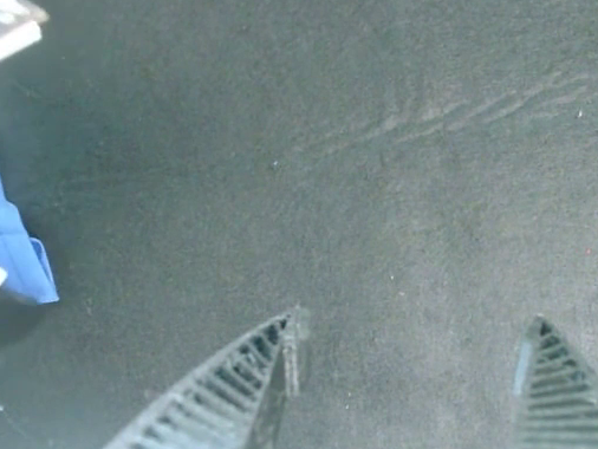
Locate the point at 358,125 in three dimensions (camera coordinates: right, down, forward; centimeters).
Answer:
(2.8, -4.7, 25.4)

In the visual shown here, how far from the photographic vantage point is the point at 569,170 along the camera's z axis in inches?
9.70

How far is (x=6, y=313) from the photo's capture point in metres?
0.276

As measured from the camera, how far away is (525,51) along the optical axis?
0.246m

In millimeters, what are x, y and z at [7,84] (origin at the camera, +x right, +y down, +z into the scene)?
(-137, -66, 268)

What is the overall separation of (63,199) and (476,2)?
0.711 ft

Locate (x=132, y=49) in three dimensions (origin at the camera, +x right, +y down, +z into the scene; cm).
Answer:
(-7.7, -8.2, 26.1)

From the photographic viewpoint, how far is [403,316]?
0.844 ft

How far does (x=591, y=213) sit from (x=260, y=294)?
0.540 feet

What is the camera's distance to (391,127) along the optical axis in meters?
0.253

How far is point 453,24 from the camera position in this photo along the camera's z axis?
0.813 feet

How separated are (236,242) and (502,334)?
138 millimetres

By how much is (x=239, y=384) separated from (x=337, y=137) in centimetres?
17.1

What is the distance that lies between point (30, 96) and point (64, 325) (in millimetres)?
111

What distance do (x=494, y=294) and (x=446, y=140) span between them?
79mm

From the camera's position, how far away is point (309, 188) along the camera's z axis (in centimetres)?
25.8

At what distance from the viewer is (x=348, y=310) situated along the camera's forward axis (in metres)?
0.260

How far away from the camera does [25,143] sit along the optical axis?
0.883 ft
